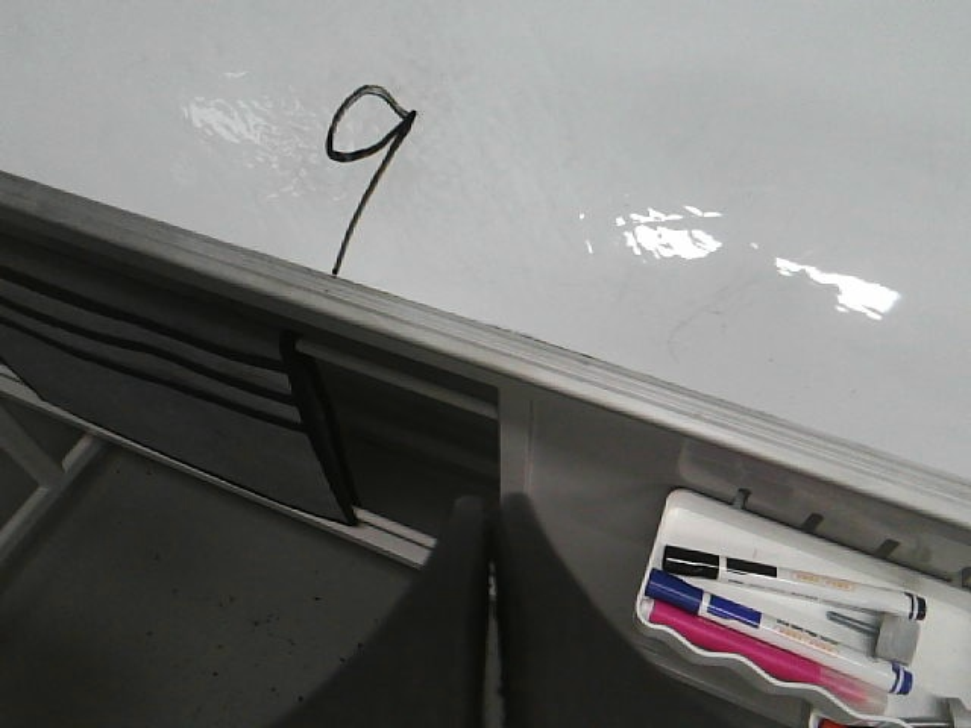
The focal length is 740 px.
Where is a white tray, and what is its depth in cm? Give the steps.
Pixel: (691, 508)
Endpoints: (787, 693), (840, 546)
Apparent span = √((840 - 787)² + (693 - 546)²) = 156 px
Real span ≈ 8.9 cm
Distance from the camera = focal length × real span / apparent span = 740 × 8.9 / 156 = 42.2 cm
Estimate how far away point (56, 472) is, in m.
1.145
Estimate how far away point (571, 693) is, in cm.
6.6
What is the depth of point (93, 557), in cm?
116.9
